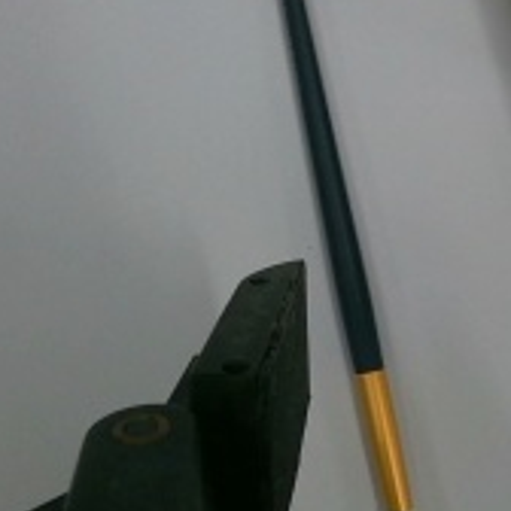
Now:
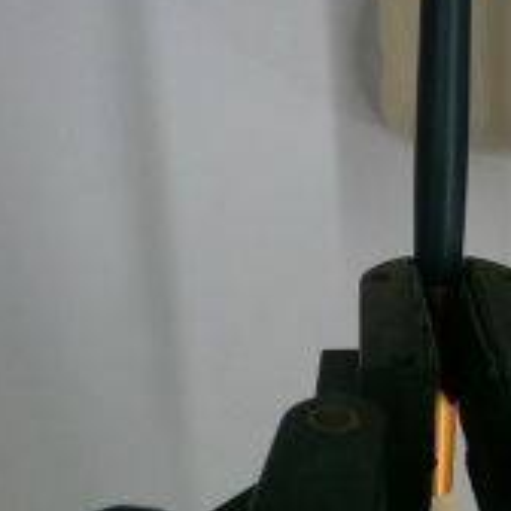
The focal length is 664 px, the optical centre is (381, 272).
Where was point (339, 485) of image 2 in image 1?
on the gripper
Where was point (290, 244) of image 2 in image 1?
[484, 285]
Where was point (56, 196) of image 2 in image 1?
[128, 274]
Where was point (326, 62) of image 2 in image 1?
[475, 10]
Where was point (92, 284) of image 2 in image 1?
hidden
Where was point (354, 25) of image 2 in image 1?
out of view
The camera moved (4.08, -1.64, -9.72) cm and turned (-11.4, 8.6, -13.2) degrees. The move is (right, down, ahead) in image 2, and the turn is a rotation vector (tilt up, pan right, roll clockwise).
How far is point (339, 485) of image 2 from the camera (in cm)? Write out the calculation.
In image 1: it moves with the camera, so can't triangulate
Depth ≈ 5.8 cm
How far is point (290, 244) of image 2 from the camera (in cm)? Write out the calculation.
In image 1: (484, 285)
Lens distortion: small
Without the rotation = (484, 285) rotated by (11.4, -8.6, 13.2) degrees = (394, 165)
Disparity in x = 394 - 290 = 104 px
Pixels from centre = 394 - 381 = 13 px
Depth = (focal length * move right - pixels from centre * move ahead) / disparity = (664 * 4.08 - 13 * (-9.72)) / 104 = (2709.12 - (-126.36)) / 104 = 2835.48 / 104 = 27.3 cm
